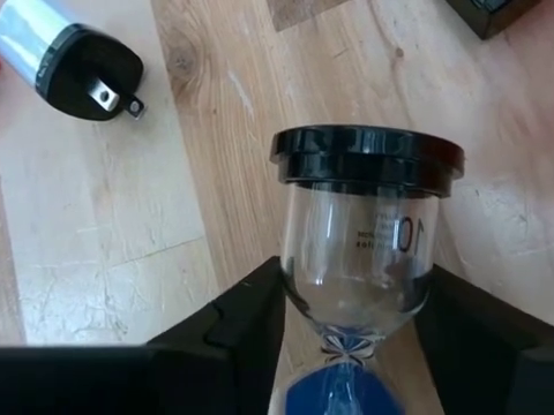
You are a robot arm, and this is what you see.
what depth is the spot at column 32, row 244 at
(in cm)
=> Maybe 15.9 centimeters.
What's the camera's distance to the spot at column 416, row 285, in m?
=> I'd estimate 0.085 meters.
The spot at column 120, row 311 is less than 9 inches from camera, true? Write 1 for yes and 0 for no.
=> 1
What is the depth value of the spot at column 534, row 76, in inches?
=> That's 3.9 inches.
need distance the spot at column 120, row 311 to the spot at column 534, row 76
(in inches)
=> Best guess: 6.1 inches.
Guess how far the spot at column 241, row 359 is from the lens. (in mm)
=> Close to 64 millimeters.
